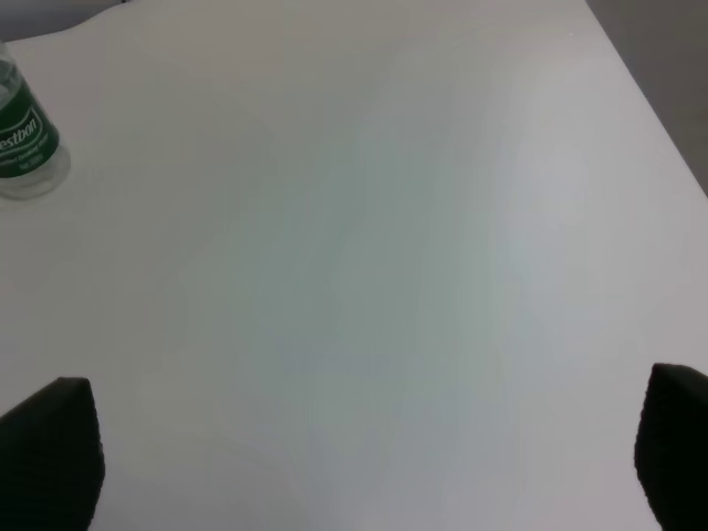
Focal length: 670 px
Q1. Depth of the bottle at x=22, y=149 from the viewer (inches)? Tell me briefly.
A1. Close to 14.9 inches.

Q2. Depth of the surface at x=594, y=415 from the viewer (inches)? Tell me briefly.
A2. Its depth is about 13.5 inches.

Q3. Tell me how far it is between the surface at x=594, y=415 and the bottle at x=22, y=149. (in inches) Tell me briefly.
A3. Around 13.3 inches.

